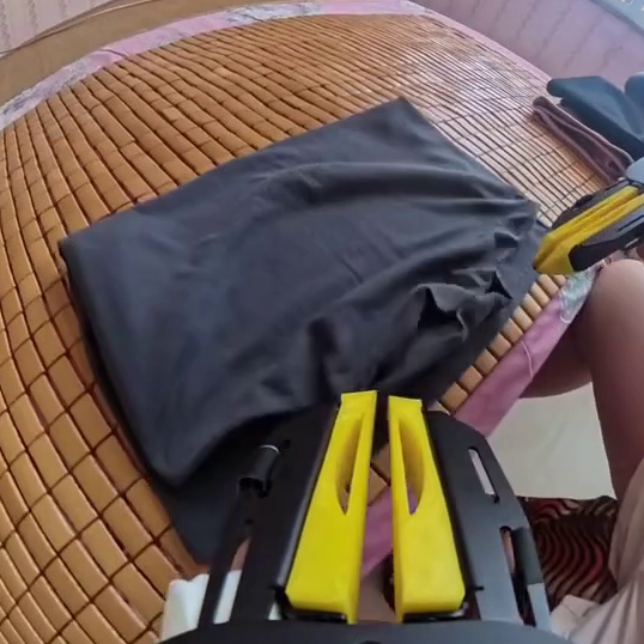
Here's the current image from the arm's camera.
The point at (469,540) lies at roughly 58 mm from the camera.
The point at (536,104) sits 573 mm from the camera.
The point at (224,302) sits 296 mm from the camera.
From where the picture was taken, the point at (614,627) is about 120 mm away.
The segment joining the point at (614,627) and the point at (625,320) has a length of 374 mm.
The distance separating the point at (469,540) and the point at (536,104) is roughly 859 mm.
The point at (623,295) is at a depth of 353 mm.
